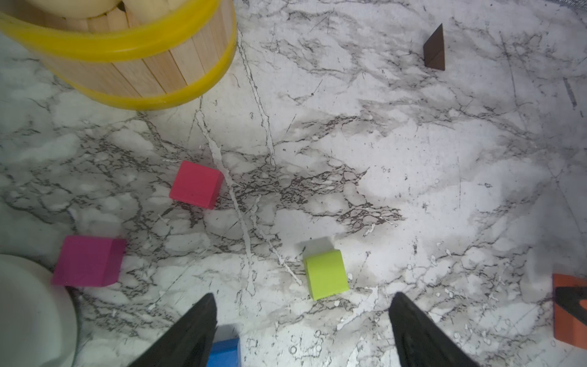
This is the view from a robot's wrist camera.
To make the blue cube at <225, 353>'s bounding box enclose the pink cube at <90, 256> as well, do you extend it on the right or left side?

Left

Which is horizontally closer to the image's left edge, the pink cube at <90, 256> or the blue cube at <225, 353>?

The pink cube

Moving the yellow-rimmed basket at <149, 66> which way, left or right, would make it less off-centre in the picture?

Right

